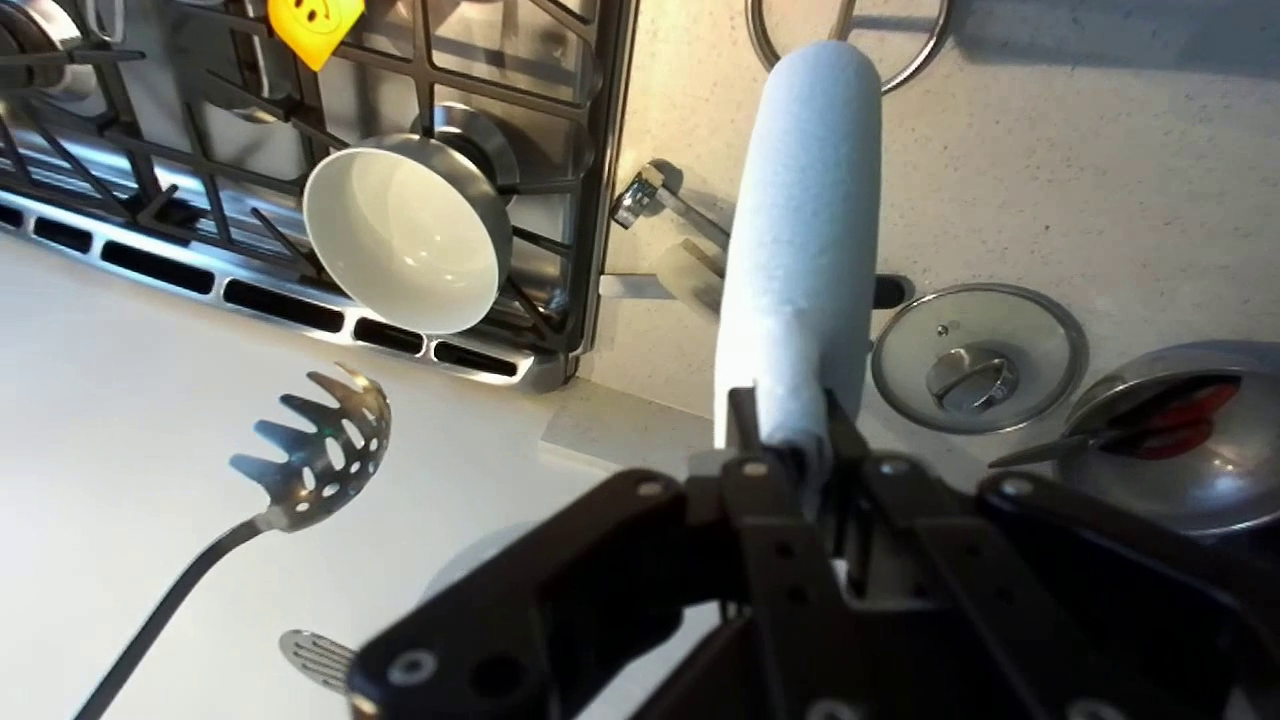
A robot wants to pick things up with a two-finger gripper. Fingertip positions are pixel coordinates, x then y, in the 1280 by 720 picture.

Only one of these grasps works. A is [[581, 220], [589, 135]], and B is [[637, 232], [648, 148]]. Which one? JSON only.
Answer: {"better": "B", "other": "misses"}

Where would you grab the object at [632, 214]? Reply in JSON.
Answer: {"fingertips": [[620, 175], [660, 205]]}

